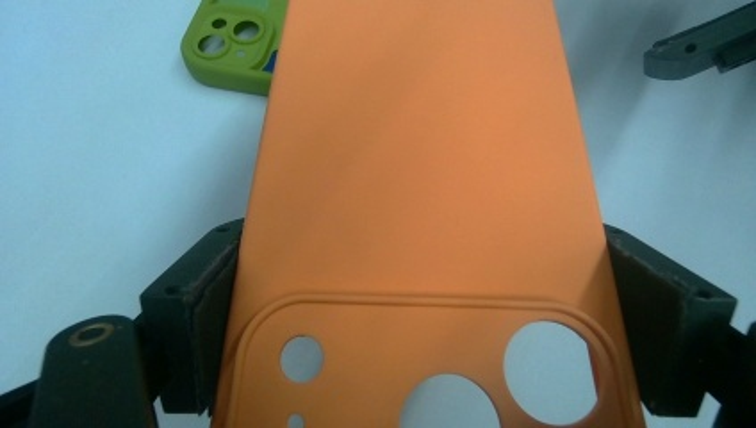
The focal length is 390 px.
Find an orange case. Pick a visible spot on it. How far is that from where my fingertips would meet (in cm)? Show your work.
Where the fingertips would meet: pixel (413, 236), depth ≈ 11.2 cm
Orange case: pixel (423, 245), depth ≈ 7.3 cm
Ahead = object depth - fingertip depth = 7.3 - 11.2 = -3.9 cm
Right of the fingertips ≈ -0.2 cm
Down from the fingertips ≈ -0.1 cm
Total distance = √(ahead² + right² + down²) = √((-3.9)² + (-0.2)² + (-0.1)²) = 3.9 cm
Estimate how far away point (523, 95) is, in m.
0.085
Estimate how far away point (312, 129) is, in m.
0.082
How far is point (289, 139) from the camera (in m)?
0.081
